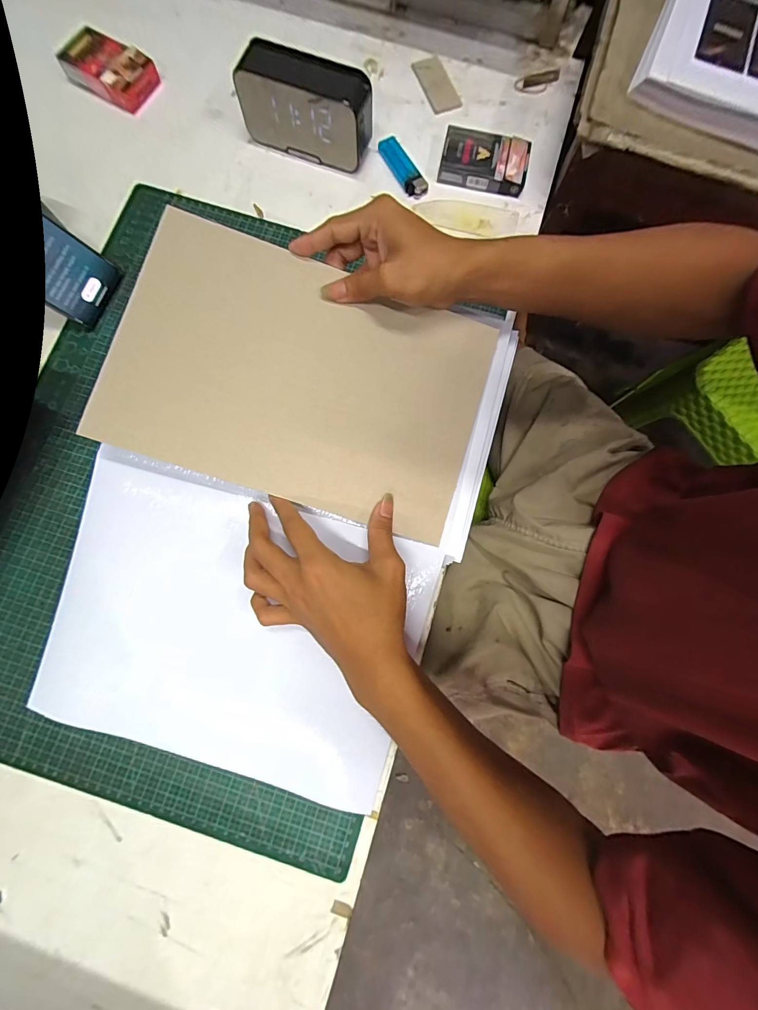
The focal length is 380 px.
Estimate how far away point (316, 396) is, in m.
0.33
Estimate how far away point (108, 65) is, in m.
0.43
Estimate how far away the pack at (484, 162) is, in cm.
44.3
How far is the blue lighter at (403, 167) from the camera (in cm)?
44.6
